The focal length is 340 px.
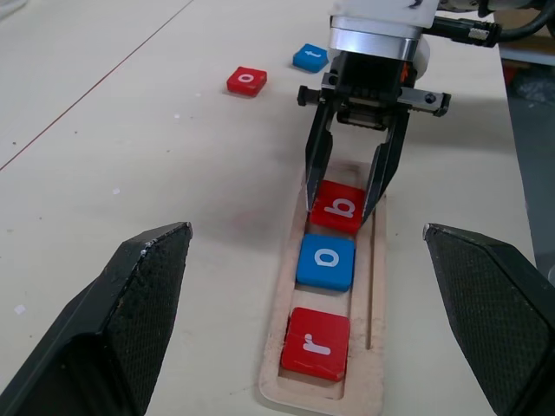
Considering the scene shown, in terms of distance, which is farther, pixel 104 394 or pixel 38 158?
pixel 38 158

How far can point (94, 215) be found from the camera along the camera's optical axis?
21.9cm

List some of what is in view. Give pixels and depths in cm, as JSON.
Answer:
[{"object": "wooden tray", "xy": [373, 261], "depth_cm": 20.1}]

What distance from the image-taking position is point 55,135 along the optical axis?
26.7 cm

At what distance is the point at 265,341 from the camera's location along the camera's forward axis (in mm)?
176

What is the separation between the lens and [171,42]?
35.5cm

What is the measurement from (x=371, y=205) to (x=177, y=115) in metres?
0.175

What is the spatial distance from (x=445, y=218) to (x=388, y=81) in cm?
9.7

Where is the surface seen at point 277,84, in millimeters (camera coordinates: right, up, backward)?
(1, 116, -319)

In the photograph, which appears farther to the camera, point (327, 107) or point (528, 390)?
point (327, 107)

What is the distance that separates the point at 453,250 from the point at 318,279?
0.362 feet

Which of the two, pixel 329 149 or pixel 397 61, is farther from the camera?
pixel 329 149

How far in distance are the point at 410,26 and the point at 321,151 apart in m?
0.083

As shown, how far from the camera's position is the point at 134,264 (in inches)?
2.72

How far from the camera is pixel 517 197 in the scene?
0.775 ft

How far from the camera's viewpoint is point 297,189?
0.237 metres

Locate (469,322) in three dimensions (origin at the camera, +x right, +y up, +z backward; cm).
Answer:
(4.5, -2.7, -7.9)

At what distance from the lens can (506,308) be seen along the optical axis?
0.067m
